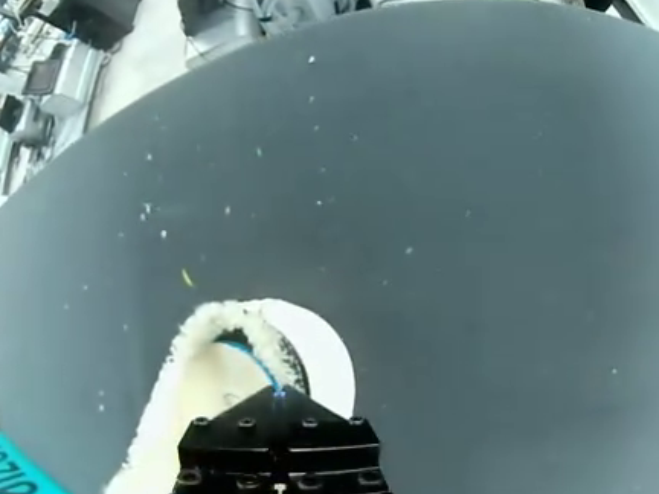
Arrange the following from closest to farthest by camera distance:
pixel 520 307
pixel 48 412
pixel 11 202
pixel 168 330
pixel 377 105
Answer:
pixel 520 307, pixel 377 105, pixel 168 330, pixel 48 412, pixel 11 202

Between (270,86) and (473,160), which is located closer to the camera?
(473,160)

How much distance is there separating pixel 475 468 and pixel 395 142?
6.37 inches

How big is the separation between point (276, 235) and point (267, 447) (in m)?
0.107

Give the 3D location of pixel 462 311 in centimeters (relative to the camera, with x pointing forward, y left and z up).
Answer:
(13.1, -5.9, -2.7)

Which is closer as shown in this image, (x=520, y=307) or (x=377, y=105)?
(x=520, y=307)

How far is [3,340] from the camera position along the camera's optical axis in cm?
26.4

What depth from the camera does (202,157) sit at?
17.7cm

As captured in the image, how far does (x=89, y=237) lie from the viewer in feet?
0.671

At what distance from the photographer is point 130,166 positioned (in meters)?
0.197

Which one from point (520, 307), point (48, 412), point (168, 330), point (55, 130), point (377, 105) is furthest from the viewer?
point (55, 130)

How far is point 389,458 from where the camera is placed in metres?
0.131

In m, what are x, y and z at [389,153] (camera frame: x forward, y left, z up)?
(0.147, -0.029, 0.044)

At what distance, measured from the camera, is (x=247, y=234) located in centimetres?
16.3

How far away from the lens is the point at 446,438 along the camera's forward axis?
0.125 m

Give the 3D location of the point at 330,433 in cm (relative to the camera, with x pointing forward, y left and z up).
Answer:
(7.7, -0.2, -5.0)

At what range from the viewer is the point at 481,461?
0.387 ft

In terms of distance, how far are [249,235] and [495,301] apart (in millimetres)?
123

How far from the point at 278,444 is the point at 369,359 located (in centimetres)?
7.6

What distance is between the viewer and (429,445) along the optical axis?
4.98 inches

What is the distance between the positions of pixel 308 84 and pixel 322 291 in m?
0.112

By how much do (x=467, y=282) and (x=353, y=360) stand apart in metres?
0.062

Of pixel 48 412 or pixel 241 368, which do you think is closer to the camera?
pixel 241 368
